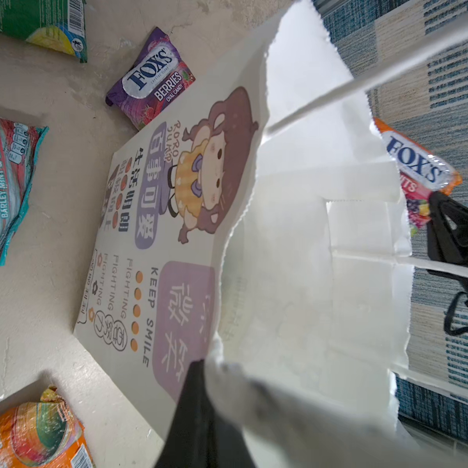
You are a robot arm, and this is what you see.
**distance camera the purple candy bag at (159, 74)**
Maybe 33.5cm.

